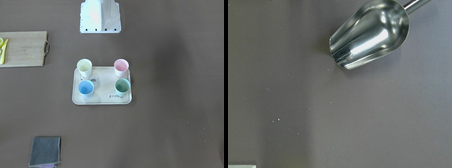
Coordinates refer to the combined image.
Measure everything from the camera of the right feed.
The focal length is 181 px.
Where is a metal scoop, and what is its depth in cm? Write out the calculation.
Pixel: (370, 32)
Edge pixels: (372, 0), (405, 38)
Apparent size = sqrt((405 - 372)^2 + (38 - 0)^2) = 50 px
Physical size: about 9.0 cm
Depth = focal length * physical size / apparent size = 181 * 9.0 / 50 = 32.6 cm
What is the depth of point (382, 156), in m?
0.350
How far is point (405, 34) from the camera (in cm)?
31.9
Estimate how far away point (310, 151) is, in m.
0.343
